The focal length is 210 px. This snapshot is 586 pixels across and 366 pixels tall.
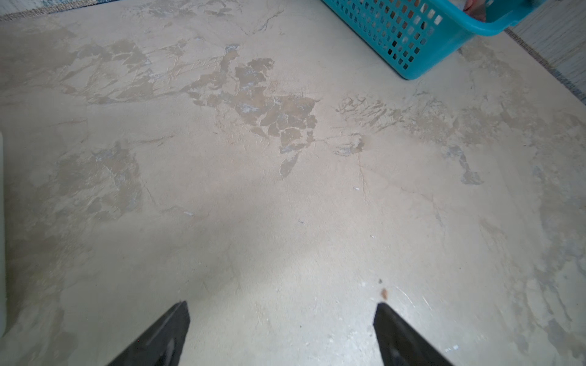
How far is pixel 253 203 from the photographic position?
8.78 inches

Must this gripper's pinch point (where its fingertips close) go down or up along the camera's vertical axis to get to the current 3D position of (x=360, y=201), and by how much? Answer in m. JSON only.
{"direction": "up", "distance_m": 0.024}

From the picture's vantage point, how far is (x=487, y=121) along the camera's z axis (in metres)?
0.312

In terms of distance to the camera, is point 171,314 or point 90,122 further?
point 90,122

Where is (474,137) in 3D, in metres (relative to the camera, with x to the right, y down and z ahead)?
(0.280, -0.053, 0.297)

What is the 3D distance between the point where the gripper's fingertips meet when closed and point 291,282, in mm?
117

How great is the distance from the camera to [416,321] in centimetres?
20.3

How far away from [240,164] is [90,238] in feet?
0.509

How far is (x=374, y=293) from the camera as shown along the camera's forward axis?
0.207 m

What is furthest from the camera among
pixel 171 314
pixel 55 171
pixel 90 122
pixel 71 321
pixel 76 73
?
pixel 76 73

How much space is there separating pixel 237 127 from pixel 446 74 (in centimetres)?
35.2

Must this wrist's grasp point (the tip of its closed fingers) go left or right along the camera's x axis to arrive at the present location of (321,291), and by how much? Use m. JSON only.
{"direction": "right", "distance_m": 0.040}

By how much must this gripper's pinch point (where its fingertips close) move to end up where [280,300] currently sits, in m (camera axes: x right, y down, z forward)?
(0.000, 0.059, 0.100)

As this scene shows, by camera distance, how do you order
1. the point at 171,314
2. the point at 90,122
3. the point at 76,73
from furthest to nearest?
1. the point at 76,73
2. the point at 90,122
3. the point at 171,314

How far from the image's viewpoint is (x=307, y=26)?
33.5 centimetres

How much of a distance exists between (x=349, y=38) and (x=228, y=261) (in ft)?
1.180

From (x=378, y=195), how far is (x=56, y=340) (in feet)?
1.062

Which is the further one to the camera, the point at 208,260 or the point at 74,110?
the point at 74,110

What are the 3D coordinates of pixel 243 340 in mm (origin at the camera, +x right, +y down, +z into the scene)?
(-33, 135, 180)

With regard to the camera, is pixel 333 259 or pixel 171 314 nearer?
pixel 171 314

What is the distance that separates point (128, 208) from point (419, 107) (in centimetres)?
39.3

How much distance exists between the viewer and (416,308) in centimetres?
20.7

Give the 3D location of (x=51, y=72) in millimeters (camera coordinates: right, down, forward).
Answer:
(-279, -118, 248)

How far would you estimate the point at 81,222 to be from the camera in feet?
0.644

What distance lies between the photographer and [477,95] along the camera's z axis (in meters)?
0.330

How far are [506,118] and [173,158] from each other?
48.4cm

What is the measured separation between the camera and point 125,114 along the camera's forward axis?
0.240m
